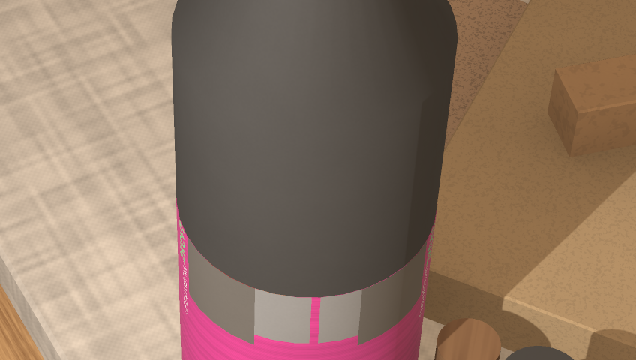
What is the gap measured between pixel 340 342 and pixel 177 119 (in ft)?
0.318

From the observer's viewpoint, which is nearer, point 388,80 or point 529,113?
point 388,80

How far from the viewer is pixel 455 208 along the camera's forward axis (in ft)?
2.438

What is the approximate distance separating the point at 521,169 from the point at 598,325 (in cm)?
8.1

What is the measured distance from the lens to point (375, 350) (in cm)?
64.4

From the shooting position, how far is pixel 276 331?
62.6 cm

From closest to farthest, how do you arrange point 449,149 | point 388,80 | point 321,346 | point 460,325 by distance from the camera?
point 388,80 → point 321,346 → point 460,325 → point 449,149

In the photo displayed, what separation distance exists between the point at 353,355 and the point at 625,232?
5.93 inches

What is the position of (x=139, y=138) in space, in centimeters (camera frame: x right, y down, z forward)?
(-8.1, -1.9, 86.5)

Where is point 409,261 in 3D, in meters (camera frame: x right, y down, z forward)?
(0.030, 0.027, 0.622)

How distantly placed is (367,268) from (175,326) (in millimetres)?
205

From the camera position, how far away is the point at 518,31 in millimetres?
811

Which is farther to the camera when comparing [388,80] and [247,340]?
[247,340]

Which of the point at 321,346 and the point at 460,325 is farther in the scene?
the point at 460,325

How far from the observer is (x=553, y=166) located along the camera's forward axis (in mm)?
760

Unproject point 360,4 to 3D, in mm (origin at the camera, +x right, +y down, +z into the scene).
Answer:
(12, -50, 542)

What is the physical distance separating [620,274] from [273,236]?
0.187 metres

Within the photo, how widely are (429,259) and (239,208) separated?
0.089m

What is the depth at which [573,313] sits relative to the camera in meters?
0.710

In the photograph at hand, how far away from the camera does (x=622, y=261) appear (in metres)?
0.728

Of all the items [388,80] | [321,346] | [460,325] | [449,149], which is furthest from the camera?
[449,149]

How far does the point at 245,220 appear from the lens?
23.20 inches

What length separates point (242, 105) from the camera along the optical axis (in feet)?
1.820
